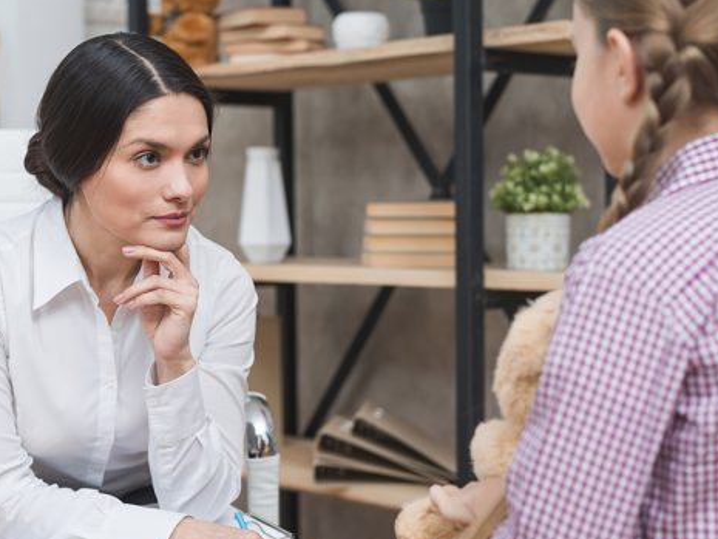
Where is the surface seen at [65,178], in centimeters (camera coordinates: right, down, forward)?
(-35, -11, 156)

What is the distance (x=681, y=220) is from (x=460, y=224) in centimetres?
137

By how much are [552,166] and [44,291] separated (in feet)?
3.35

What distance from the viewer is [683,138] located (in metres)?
0.93

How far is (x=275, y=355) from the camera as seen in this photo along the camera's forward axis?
2956 mm

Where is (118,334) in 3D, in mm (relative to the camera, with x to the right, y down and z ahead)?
(-300, 81, 1627)

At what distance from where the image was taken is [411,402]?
9.49ft

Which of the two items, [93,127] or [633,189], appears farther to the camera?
[93,127]

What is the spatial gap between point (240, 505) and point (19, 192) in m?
1.39

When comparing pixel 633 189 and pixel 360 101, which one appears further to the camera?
pixel 360 101

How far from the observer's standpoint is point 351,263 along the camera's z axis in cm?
266

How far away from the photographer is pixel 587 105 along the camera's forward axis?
0.95 meters

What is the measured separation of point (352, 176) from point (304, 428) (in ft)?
2.04

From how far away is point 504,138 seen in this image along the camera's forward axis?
2.67 m

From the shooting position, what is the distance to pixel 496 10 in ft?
8.70

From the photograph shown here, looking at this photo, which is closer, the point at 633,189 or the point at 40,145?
the point at 633,189

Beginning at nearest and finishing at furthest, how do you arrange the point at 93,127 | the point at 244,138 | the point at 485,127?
the point at 93,127
the point at 485,127
the point at 244,138

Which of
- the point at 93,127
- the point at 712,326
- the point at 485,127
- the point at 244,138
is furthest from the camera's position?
the point at 244,138

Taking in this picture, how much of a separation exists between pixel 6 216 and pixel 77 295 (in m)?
0.54

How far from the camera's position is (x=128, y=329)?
163 centimetres

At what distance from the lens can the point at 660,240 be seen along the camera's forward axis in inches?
33.2

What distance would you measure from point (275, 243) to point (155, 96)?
129cm

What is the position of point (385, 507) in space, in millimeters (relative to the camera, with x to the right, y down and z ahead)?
(54, 494, 2703)
